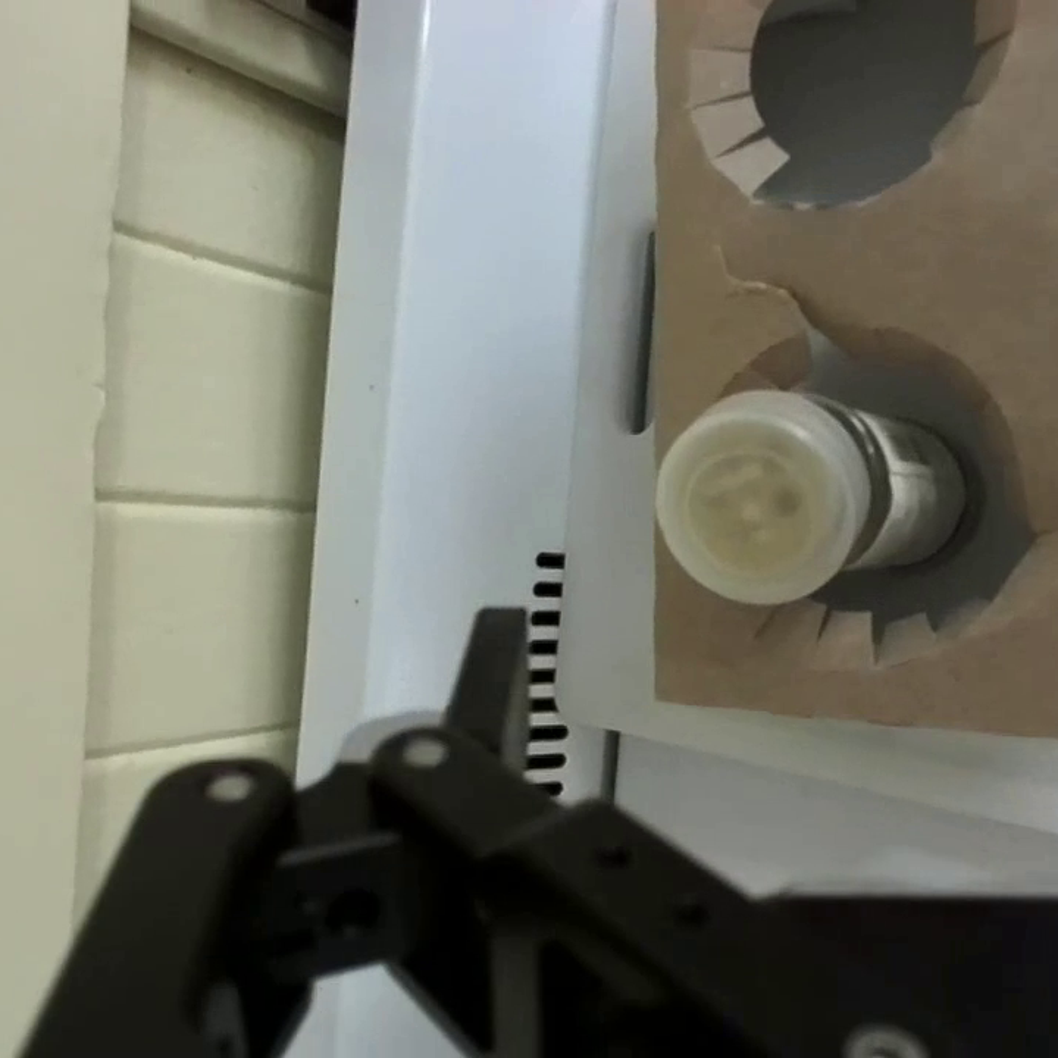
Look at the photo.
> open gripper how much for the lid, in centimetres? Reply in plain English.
The lid has a width of 4.7 centimetres.
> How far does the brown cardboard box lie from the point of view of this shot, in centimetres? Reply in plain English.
The camera depth at the brown cardboard box is 24.9 centimetres.
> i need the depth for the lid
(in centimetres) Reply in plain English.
The distance from the camera to the lid is 23.2 centimetres.
